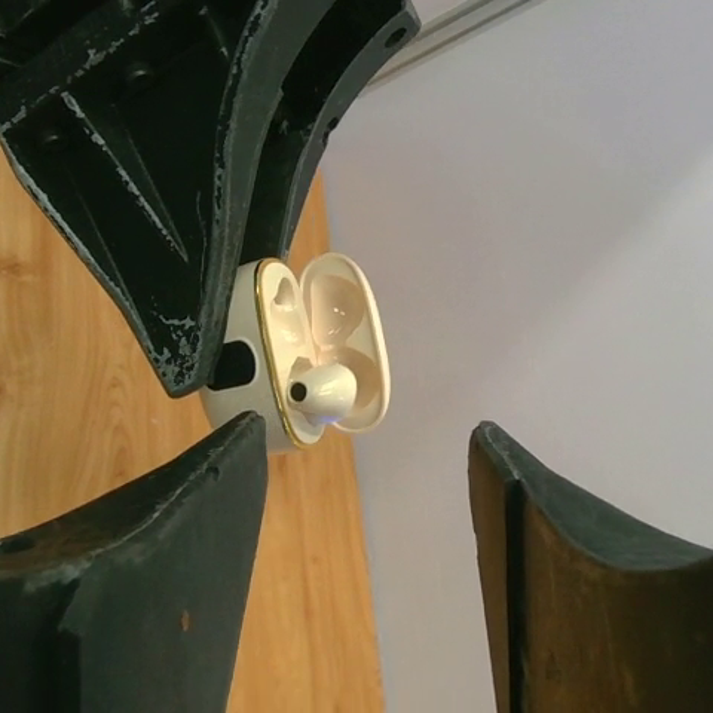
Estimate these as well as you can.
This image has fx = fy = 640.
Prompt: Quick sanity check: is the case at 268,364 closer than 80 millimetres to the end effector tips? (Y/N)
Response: Y

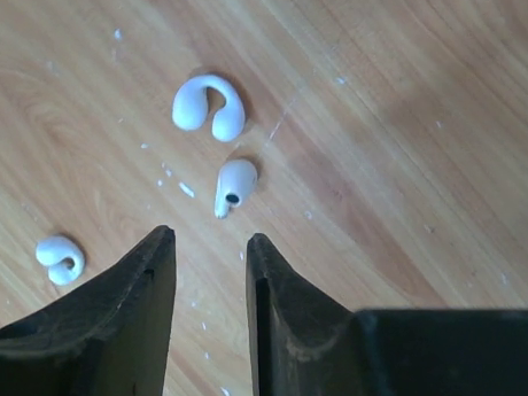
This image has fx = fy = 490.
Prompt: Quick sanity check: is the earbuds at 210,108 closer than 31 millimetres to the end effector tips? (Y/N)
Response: N

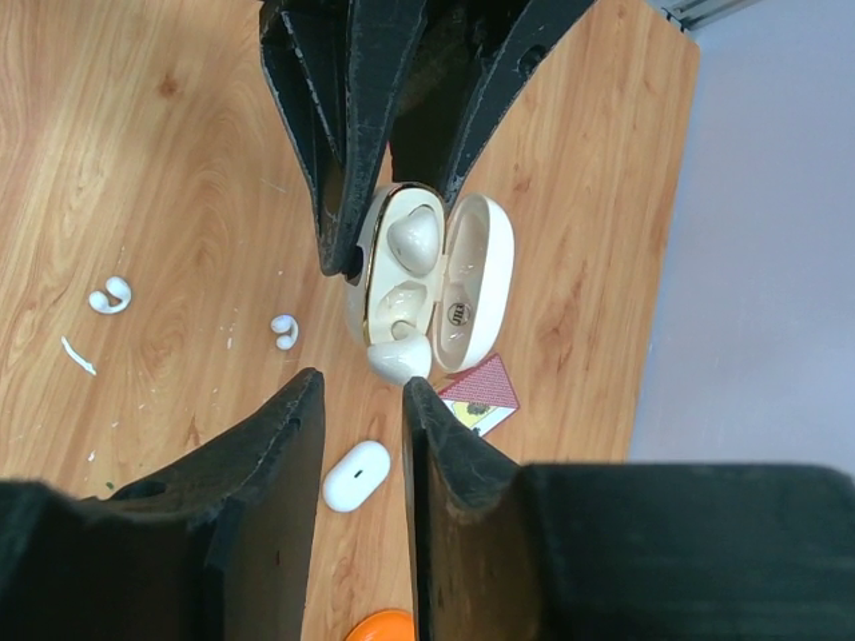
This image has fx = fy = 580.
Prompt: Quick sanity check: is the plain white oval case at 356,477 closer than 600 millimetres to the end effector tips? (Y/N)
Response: Y

